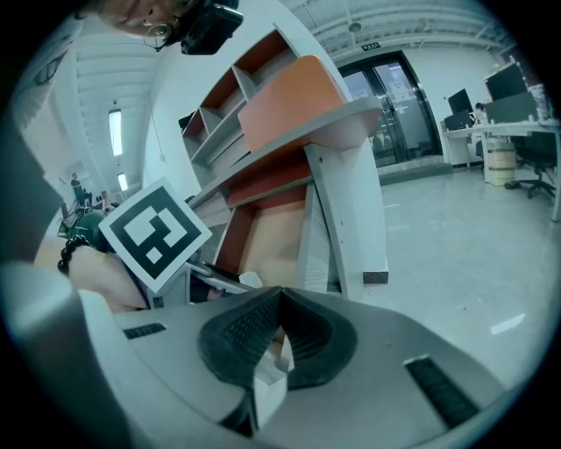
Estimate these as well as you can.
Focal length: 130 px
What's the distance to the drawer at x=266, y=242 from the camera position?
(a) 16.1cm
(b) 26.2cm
(b) 26.2cm
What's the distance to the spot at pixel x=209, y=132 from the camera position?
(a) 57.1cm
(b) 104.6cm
(a) 57.1cm
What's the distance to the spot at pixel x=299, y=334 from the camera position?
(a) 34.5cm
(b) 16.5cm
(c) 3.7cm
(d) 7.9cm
(d) 7.9cm
